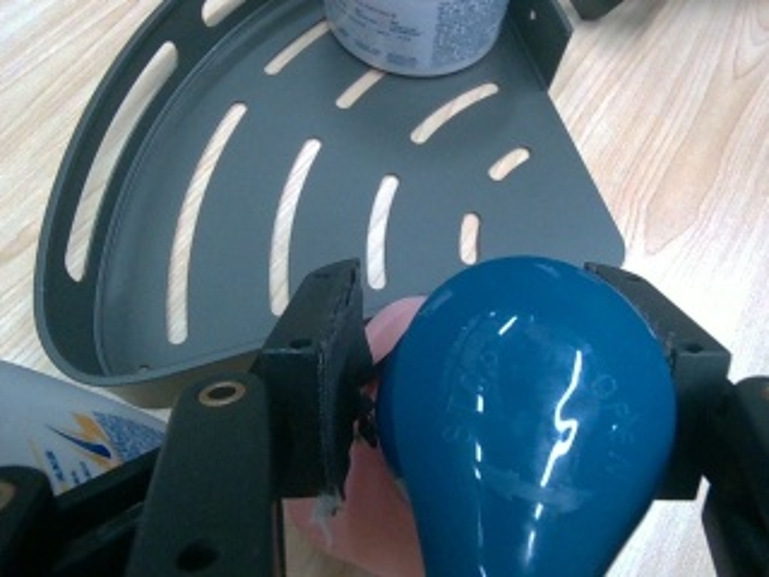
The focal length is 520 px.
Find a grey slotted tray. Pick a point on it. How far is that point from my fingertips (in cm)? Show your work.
Where the fingertips would meet: pixel (467, 323), depth ≈ 11.4 cm
Grey slotted tray: pixel (102, 325), depth ≈ 20.1 cm
Ahead = object depth − fingertip depth = 20.1 − 11.4 = 8.7 cm
Right of the fingertips ≈ -13.4 cm
Down from the fingertips ≈ 0.7 cm
Total distance = √(ahead² + right² + down²) = √(8.7² + (-13.4)² + 0.7²) = 16.0 cm
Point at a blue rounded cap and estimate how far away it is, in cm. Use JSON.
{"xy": [527, 402], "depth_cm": 7.1}
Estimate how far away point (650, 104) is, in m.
0.269
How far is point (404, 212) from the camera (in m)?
0.232
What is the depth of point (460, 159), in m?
0.245
